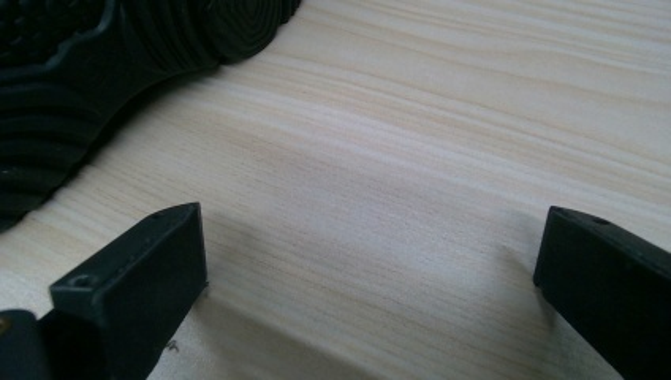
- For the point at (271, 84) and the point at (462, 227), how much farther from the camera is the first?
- Roughly 2.6 centimeters farther from the camera.
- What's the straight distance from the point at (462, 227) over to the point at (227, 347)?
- approx 7.5 centimeters
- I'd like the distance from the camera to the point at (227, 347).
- Around 9.0 centimeters.
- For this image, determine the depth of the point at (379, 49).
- It's about 13.8 centimeters away.
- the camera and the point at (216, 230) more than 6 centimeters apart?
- yes
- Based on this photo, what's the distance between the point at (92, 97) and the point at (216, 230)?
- Around 5.2 centimeters, point to point.
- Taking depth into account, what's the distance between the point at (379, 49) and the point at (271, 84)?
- About 4.6 centimeters, straight-line.
